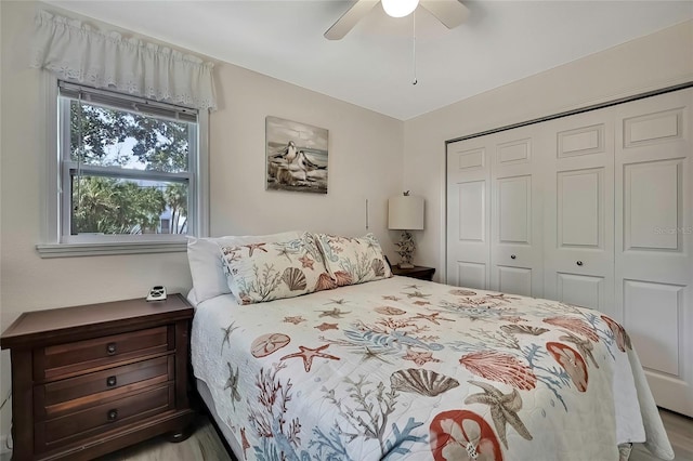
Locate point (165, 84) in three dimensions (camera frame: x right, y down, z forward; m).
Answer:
(-1.21, -0.97, 1.97)

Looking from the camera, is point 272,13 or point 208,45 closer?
point 272,13

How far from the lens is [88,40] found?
1.74 m

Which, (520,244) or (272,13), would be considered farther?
(520,244)

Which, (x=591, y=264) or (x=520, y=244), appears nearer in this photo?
(x=591, y=264)

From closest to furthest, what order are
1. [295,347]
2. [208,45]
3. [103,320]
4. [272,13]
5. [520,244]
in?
[295,347] < [103,320] < [272,13] < [208,45] < [520,244]

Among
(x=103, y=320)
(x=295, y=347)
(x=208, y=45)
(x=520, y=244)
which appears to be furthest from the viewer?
(x=520, y=244)

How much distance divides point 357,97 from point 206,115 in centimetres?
146

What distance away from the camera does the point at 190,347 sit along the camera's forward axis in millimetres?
1728

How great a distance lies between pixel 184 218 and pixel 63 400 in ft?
3.89

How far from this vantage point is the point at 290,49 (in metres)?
2.12

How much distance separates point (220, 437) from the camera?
1.65 meters

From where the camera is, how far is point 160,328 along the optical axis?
1.63 metres

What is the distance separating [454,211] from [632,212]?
1.37m

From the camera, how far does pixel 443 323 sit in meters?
1.35

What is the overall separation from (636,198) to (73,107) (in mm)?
3658

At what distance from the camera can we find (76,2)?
1672 mm

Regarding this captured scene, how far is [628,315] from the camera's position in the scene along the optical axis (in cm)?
208

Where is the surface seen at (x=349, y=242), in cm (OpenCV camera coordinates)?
(2, 10, 236)

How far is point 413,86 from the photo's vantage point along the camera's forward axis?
2.71 meters

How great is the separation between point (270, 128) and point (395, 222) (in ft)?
5.26

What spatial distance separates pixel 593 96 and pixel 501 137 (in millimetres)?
680

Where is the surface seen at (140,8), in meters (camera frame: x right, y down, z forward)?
(-1.19, -1.29, 1.72)
